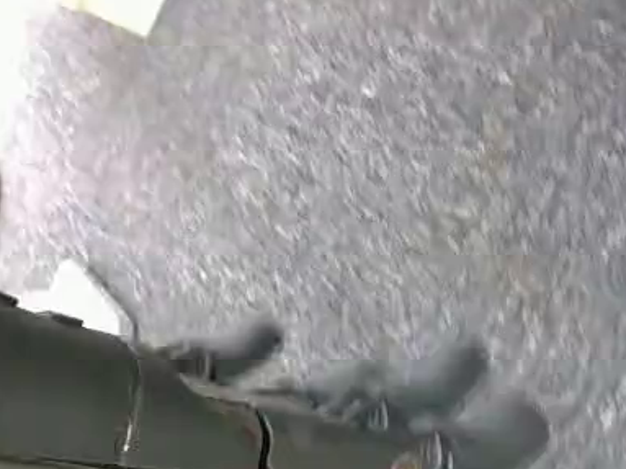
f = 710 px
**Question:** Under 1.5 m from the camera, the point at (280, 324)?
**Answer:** yes

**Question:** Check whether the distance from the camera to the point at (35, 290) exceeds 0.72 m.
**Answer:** yes

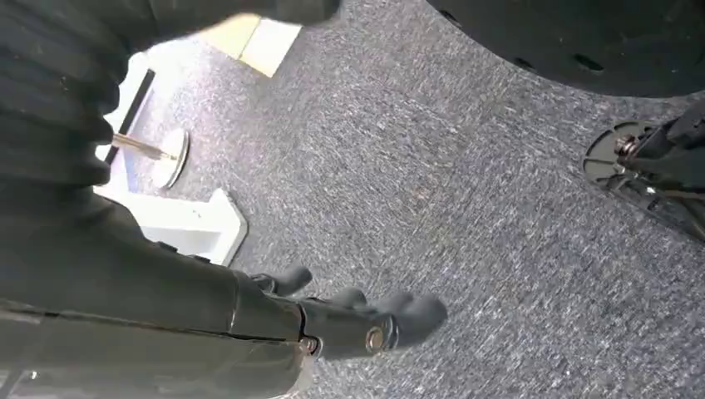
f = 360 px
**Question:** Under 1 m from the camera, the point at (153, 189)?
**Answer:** no

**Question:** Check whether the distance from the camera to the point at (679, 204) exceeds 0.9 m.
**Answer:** no

